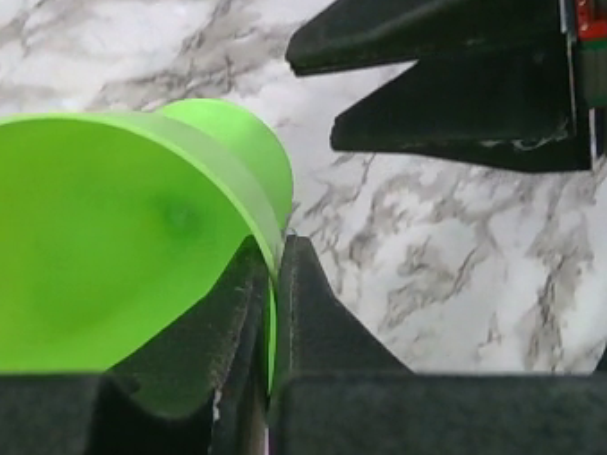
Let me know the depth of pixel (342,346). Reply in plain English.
From the viewpoint of this photo, pixel (342,346) is 8.9 centimetres away.

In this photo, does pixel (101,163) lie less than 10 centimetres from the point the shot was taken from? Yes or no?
No

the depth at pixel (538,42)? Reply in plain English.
Pixel (538,42) has a depth from the camera of 18.7 centimetres.

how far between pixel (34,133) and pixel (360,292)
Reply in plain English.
The distance of pixel (34,133) from pixel (360,292) is about 30.7 centimetres.

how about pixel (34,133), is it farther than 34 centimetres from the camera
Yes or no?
No

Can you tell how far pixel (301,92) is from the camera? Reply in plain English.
Along the camera's viewing axis, pixel (301,92) is 51.3 centimetres out.

